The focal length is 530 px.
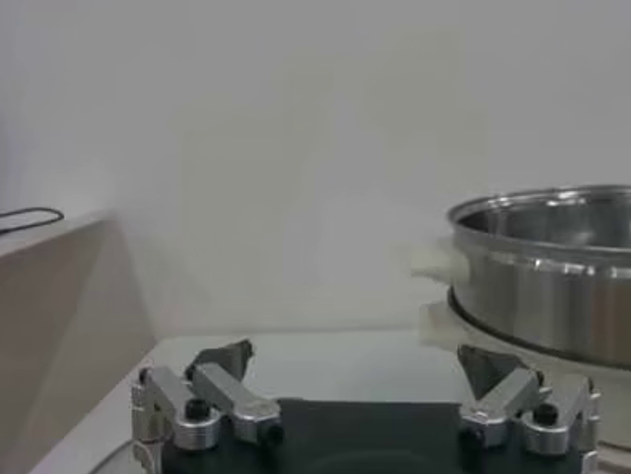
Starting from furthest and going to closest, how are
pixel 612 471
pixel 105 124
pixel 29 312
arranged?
pixel 29 312, pixel 105 124, pixel 612 471

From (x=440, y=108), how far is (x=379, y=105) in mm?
85

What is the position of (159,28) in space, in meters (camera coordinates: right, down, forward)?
(-0.227, -0.304, 0.768)

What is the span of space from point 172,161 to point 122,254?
0.169 metres

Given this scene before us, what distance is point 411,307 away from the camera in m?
0.781

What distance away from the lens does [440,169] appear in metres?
0.741

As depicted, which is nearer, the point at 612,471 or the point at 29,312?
the point at 612,471

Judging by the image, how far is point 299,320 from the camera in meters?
0.809

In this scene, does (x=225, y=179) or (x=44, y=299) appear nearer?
(x=225, y=179)

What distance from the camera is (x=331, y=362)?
691 mm

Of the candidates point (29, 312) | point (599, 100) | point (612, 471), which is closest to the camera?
point (612, 471)

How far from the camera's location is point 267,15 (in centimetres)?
74.2

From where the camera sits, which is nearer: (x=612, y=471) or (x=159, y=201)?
(x=612, y=471)

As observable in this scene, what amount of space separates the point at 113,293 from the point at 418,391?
509 millimetres

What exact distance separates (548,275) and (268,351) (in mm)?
481

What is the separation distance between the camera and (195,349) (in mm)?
772

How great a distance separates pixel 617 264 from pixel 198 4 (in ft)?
2.182

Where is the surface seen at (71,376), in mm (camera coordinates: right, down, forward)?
(-401, 229, 888)

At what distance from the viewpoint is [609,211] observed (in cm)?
51.9

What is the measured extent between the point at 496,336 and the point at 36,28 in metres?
0.789

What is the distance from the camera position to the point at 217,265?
0.816 meters

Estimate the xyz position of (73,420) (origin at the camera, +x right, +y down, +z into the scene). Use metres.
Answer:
(-0.406, 0.306, 0.904)

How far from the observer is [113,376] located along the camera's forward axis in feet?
2.878
